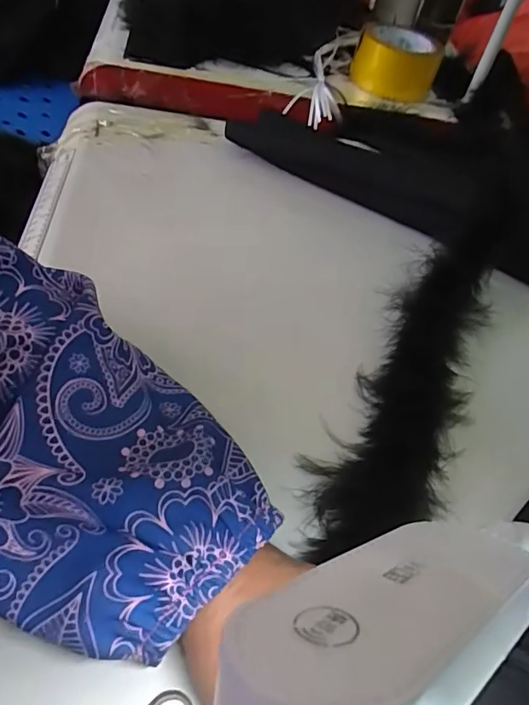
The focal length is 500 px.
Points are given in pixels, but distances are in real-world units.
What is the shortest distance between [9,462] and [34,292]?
0.084 meters

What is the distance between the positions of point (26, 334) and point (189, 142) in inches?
13.02

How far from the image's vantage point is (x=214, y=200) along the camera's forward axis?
44.1cm

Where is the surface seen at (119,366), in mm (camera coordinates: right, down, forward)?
(-70, 7, 243)

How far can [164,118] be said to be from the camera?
20.06 inches

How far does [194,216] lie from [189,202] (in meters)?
0.016

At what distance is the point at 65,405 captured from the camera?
0.214m

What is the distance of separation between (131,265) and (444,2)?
2.238 ft

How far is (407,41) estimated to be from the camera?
0.665m

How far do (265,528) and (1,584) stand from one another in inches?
4.21

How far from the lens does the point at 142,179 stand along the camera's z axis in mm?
440

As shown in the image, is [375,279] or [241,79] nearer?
[375,279]

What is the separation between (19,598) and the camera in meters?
0.198

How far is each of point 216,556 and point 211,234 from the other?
0.953ft

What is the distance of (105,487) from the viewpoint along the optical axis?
0.636ft

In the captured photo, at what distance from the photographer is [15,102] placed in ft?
3.341

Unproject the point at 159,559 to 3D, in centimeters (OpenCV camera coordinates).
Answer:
(-4.2, 8.3, 20.0)

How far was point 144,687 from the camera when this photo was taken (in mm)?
209

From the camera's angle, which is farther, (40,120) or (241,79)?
(40,120)

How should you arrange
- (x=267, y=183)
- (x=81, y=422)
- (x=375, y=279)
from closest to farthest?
1. (x=81, y=422)
2. (x=375, y=279)
3. (x=267, y=183)

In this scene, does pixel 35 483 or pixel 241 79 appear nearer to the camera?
pixel 35 483

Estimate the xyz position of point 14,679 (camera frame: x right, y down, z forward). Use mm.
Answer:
(-101, 133, 203)

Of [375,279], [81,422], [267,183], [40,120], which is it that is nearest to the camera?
[81,422]
